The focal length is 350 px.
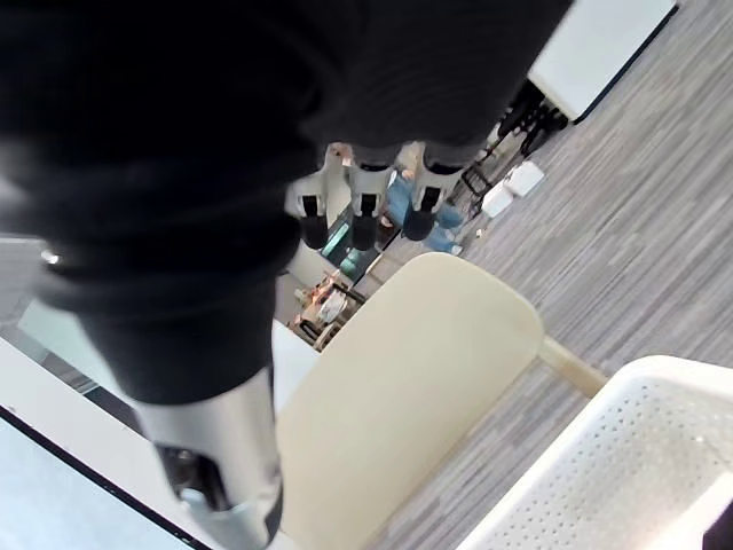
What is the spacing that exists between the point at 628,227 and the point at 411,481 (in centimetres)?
154.3

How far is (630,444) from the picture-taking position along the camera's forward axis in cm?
31.0

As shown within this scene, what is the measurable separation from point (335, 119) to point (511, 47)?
0.123 feet

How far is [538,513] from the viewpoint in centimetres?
31.1

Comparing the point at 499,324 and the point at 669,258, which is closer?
the point at 499,324

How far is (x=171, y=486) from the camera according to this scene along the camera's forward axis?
2.85 inches

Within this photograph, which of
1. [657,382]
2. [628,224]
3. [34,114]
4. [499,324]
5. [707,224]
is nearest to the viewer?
[34,114]

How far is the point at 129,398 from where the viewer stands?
0.211ft

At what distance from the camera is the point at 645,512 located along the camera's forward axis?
0.303 metres

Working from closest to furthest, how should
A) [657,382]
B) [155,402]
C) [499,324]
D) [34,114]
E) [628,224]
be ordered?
1. [34,114]
2. [155,402]
3. [657,382]
4. [499,324]
5. [628,224]

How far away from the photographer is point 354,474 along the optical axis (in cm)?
41.1

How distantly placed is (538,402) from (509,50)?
1.355 meters

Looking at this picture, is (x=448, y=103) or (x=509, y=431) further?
(x=509, y=431)

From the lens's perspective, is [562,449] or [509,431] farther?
[509,431]

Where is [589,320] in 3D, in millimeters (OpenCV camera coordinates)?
(842, 121, 1248)

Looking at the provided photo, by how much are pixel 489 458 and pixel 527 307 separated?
3.409 feet

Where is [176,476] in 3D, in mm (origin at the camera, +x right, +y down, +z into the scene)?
(-37, 39, 71)

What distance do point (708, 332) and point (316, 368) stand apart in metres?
0.996

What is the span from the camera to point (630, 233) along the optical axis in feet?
4.528

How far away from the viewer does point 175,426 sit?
2.61 inches

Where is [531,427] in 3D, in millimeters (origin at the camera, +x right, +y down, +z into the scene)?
(581, 467, 1139)

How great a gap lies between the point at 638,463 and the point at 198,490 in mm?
393

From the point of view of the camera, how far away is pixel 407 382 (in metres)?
0.420
